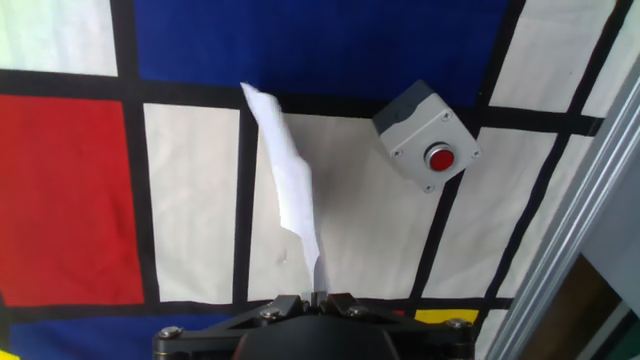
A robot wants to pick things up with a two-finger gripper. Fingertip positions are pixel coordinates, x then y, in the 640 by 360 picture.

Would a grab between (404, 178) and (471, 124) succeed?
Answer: Yes

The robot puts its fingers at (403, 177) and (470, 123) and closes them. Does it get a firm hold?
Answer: Yes

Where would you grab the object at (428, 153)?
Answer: [[397, 171], [468, 118]]

